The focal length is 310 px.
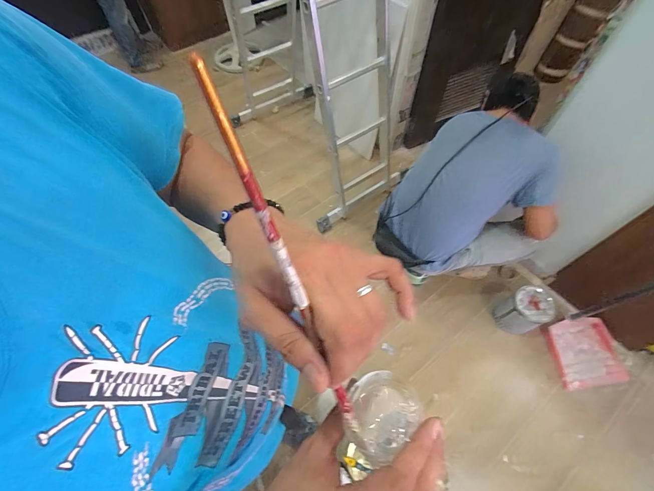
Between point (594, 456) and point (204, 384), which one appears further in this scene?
point (594, 456)

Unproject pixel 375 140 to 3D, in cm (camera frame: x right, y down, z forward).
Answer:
(31.0, -67.7, 196.9)

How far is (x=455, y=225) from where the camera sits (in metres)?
1.157

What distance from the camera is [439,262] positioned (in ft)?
3.964

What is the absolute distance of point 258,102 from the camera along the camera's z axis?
88.01 inches

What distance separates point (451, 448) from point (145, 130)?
1471mm

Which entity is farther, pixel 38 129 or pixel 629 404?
pixel 629 404

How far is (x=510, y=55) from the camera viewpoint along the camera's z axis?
1.645 m

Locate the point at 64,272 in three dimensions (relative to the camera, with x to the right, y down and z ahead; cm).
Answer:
(-16.0, 1.7, 18.7)

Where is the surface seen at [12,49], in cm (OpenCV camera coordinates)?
(-19.3, -12.0, 18.8)

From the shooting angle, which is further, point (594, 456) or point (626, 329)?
point (626, 329)

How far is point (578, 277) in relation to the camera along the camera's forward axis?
1.381 metres

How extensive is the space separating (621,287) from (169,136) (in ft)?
5.445

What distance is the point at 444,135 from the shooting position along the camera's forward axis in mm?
1215

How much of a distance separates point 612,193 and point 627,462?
1026mm

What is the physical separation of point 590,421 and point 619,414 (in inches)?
5.06

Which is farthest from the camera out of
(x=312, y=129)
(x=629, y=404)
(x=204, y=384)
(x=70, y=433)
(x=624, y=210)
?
(x=312, y=129)

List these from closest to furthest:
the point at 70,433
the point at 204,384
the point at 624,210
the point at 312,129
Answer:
the point at 70,433
the point at 204,384
the point at 624,210
the point at 312,129

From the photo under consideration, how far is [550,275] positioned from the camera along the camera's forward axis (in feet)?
4.855

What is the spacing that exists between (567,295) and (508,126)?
0.901 meters

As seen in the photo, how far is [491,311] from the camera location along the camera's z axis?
1.500 m

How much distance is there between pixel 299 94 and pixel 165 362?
7.854ft

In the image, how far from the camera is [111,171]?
0.235 m
